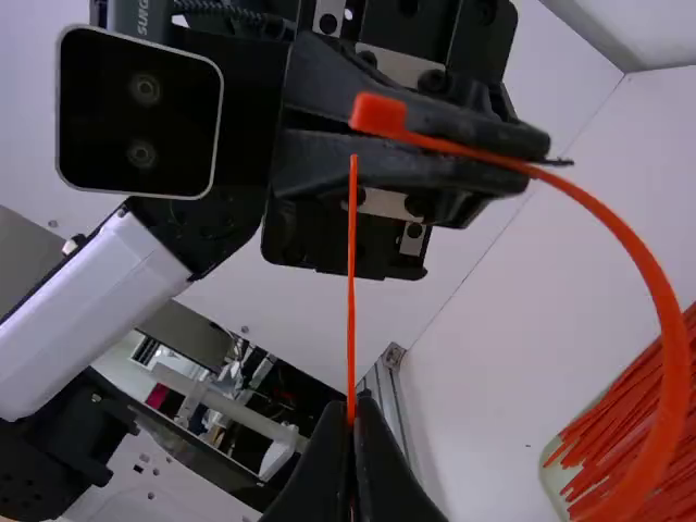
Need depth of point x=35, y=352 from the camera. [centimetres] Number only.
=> 27.0
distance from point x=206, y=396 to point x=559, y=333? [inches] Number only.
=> 35.7
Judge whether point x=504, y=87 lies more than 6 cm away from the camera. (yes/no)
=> Yes
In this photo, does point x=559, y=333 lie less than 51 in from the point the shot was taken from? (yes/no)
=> Yes
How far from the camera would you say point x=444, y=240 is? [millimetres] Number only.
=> 784
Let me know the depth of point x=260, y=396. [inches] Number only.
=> 69.4
